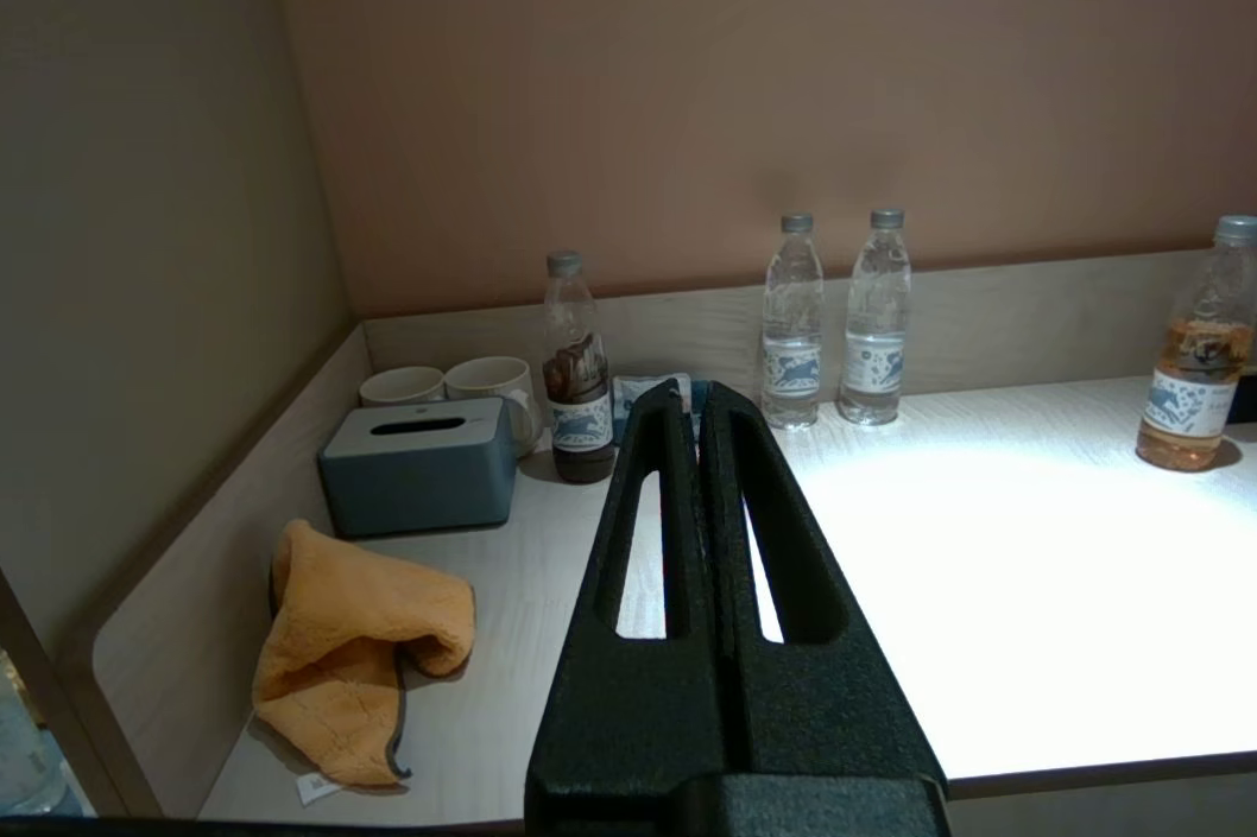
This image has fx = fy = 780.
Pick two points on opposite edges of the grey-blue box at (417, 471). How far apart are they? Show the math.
True size ≈ 12.4 cm
Opposite edges: (411, 406), (424, 530)
Size in the image = √((424 − 411)² + (530 − 406)²) = 125 px
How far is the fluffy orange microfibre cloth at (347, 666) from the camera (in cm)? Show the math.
True size ≈ 15.1 cm
Opposite edges: (313, 761), (389, 556)
Size in the image = √((389 − 313)² + (761 − 556)²) = 219 px
Depth = focal length × true size ÷ size in the image = 780 × 15.1 ÷ 219 = 53.8 cm
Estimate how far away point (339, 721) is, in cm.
51.0
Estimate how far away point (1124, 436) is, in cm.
79.4
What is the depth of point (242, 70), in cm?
62.7
